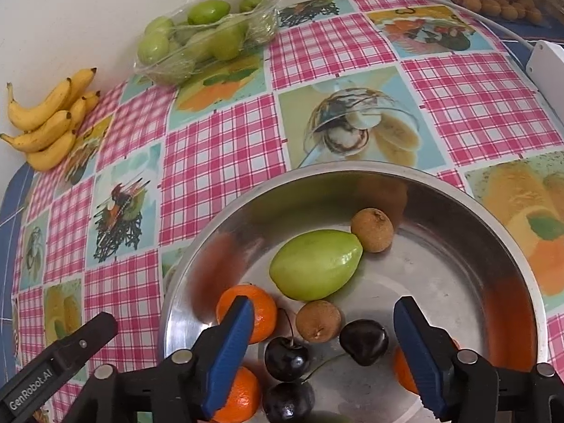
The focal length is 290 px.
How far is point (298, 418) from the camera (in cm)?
13.8
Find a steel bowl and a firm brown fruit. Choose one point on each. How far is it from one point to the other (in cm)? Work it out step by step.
Steel bowl: at (451, 255), depth ≈ 16.7 cm
Firm brown fruit: at (371, 226), depth ≈ 16.6 cm
Offset across the image ≈ 5.6 cm
Depth offset = 16.7 - 16.6 = 0.1 cm
Straight-line distance = sqrt(offset across the image^2 + depth offset^2) = sqrt(5.6^2 + 0.1^2) = 5.6 cm
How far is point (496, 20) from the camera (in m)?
0.248
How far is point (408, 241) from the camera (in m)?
0.178
